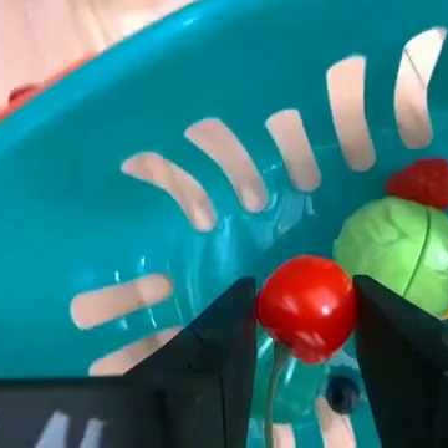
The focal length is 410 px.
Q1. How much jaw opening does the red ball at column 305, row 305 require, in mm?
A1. 23 millimetres

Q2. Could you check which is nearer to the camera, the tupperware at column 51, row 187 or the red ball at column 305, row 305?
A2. the red ball

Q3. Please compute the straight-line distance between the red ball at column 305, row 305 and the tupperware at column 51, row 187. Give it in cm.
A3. 8.8 centimetres

